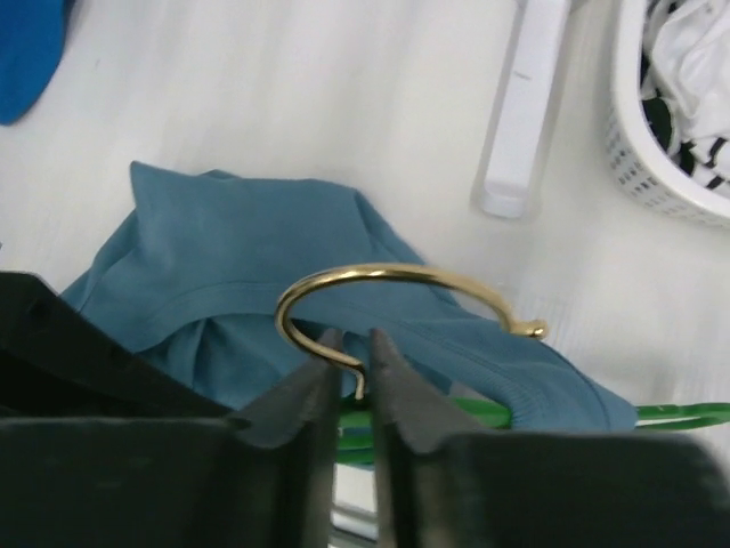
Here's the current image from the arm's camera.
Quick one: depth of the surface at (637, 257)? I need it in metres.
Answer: 0.299 metres
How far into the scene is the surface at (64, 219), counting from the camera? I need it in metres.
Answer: 0.357 metres
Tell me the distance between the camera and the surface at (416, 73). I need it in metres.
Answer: 0.332 metres
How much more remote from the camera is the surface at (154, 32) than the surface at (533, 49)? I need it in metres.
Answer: 0.060 metres
